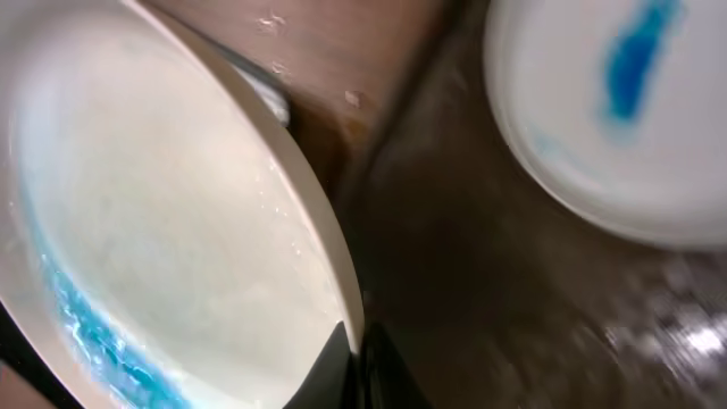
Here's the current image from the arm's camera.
sensor-to-tilted white plate at [160, 228] distance: 11.5 centimetres
estimated depth of the spot at [581, 347]: 21.1 centimetres
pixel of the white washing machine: not in view
viewer distance to the spot at [482, 132]: 21.6 centimetres
